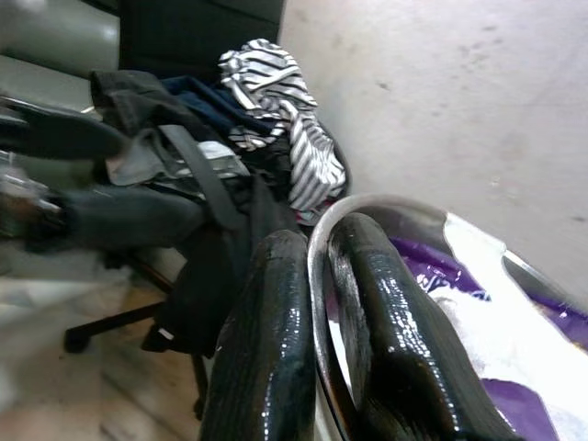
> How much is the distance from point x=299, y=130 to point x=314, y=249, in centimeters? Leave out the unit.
69.8
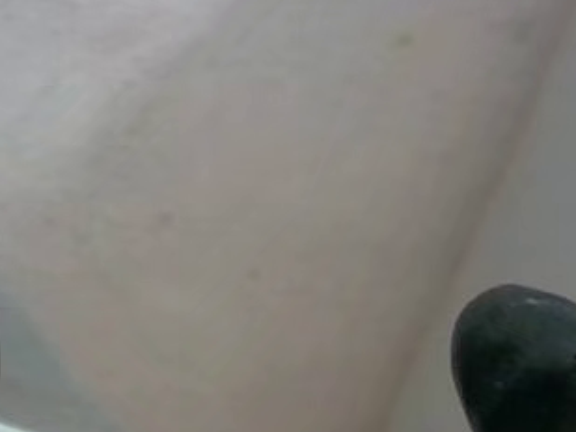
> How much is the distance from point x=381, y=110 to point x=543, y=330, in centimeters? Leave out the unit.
51.5
